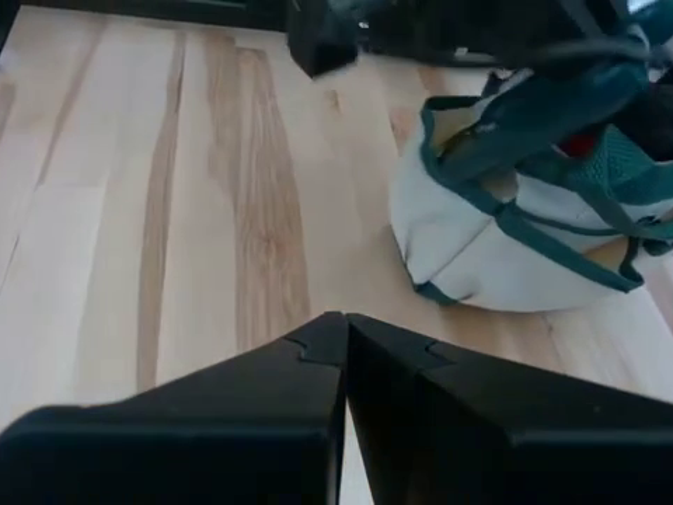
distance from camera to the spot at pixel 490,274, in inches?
10.4
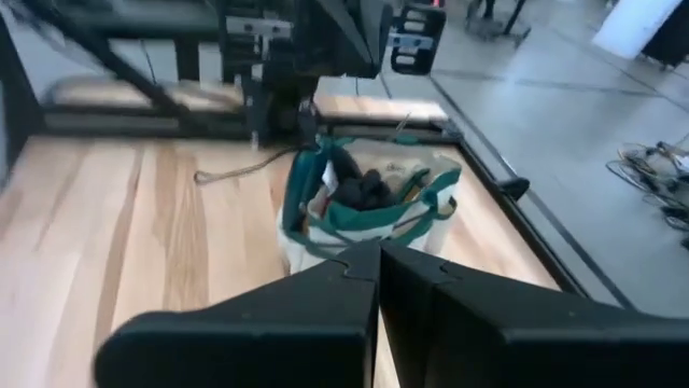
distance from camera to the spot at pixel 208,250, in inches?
16.7
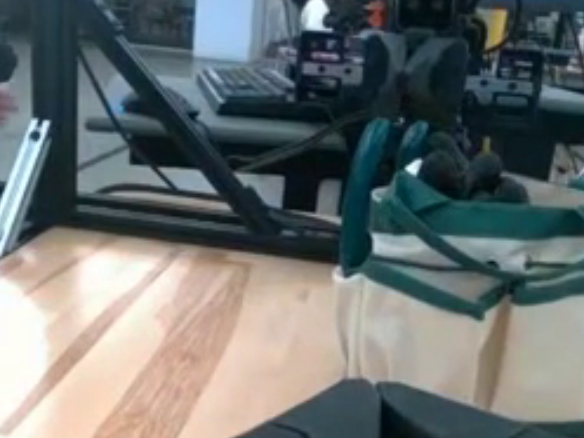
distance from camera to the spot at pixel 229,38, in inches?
200.9
